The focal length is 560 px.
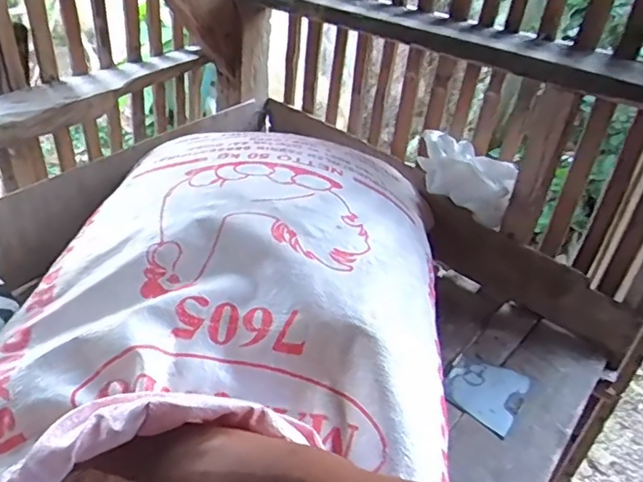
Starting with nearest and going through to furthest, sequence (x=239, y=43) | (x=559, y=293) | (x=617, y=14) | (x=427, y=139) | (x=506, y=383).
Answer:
(x=506, y=383), (x=559, y=293), (x=427, y=139), (x=239, y=43), (x=617, y=14)

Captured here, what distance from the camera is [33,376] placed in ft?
1.713

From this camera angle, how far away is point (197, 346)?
556 millimetres

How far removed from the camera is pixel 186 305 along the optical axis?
22.23 inches

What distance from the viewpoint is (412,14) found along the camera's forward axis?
0.894 meters

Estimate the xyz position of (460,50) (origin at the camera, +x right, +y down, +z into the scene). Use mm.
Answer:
(200, -274, 810)

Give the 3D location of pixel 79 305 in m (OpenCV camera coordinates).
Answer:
(-0.253, 0.068, 0.578)

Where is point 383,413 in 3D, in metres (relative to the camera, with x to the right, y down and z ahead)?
(0.054, 0.150, 0.492)

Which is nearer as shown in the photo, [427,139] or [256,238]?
[256,238]

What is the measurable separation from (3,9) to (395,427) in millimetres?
786

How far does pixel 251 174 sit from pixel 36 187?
386 mm

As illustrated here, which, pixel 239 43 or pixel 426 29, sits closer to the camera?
pixel 426 29

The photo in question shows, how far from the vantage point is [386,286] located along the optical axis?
594mm

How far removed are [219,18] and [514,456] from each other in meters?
0.841

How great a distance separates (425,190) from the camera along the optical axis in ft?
3.112

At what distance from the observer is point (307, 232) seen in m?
0.625

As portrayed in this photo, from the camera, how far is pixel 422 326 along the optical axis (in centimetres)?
59.8

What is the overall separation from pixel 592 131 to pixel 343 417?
1.882 ft

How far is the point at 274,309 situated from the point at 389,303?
118 millimetres

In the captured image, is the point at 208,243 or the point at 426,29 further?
the point at 426,29

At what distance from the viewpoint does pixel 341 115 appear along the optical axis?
1078mm

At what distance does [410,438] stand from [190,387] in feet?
0.682

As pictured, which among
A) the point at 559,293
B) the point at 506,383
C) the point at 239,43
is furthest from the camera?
the point at 239,43
